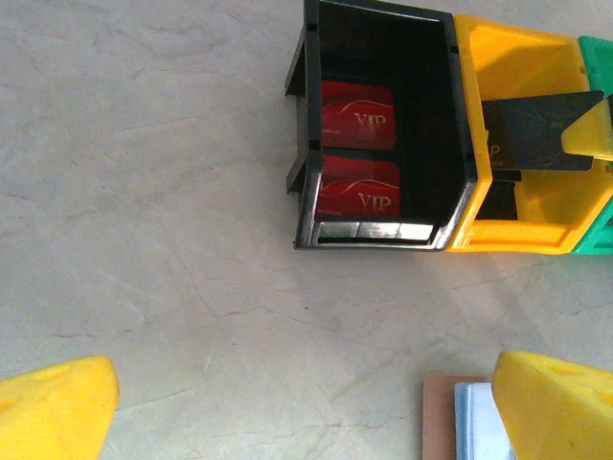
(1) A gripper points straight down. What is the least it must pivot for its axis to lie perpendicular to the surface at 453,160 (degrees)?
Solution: 90
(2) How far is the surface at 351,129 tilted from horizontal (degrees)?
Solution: 2
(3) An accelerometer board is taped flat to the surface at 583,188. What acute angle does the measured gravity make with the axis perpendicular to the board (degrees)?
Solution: 89
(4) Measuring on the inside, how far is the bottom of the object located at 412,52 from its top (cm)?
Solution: 7.5
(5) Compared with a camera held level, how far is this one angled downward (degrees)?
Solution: 70
